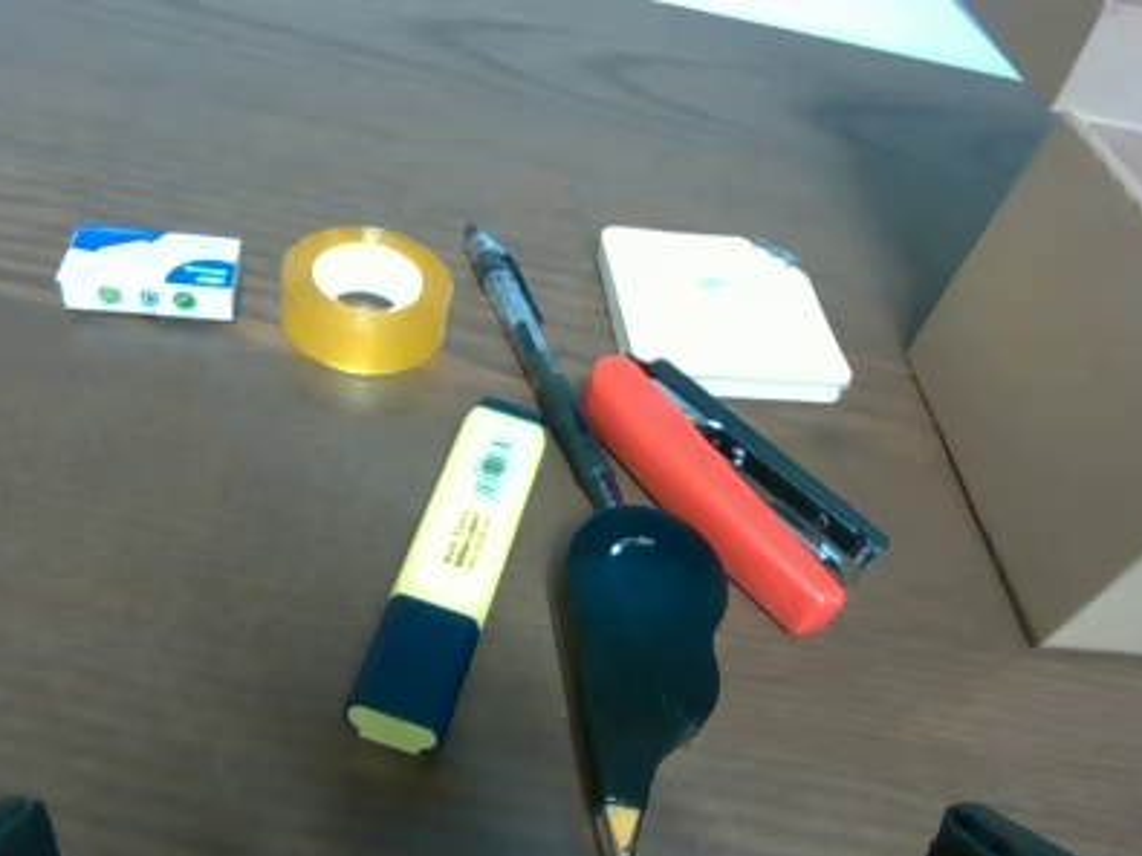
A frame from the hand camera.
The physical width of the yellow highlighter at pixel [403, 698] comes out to 24 millimeters.
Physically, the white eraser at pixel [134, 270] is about 53 millimeters in length.
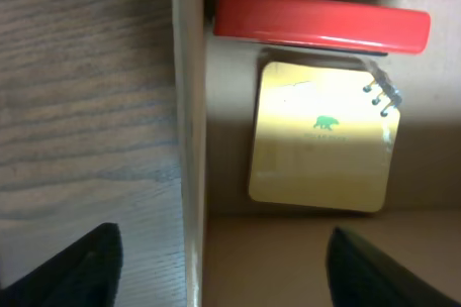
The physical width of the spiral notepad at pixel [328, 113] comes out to 81 millimeters.
